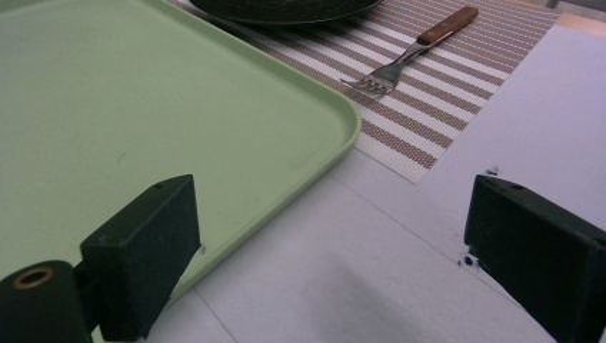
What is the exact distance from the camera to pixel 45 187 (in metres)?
0.173

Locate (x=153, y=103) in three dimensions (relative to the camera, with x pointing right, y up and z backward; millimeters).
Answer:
(-106, 48, -220)

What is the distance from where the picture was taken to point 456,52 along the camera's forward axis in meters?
0.269

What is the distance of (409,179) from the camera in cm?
18.0

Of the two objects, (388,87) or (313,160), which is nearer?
(313,160)

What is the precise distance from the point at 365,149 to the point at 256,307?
0.111 metres

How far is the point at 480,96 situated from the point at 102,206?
261mm

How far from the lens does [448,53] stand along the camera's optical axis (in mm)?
266

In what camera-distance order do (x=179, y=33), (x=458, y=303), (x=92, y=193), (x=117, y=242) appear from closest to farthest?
(x=117, y=242) → (x=458, y=303) → (x=92, y=193) → (x=179, y=33)

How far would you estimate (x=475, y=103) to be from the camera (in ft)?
0.738

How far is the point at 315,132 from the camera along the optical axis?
202 millimetres

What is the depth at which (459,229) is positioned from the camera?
0.527 feet

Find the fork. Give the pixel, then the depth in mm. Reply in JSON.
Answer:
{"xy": [415, 53], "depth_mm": 259}

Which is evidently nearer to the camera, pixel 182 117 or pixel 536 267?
pixel 536 267

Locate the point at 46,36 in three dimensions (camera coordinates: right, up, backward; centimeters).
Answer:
(-23.1, 12.1, -27.8)

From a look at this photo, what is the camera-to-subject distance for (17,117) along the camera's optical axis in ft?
0.686

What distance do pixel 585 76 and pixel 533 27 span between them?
8.1 cm

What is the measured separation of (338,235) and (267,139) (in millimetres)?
78
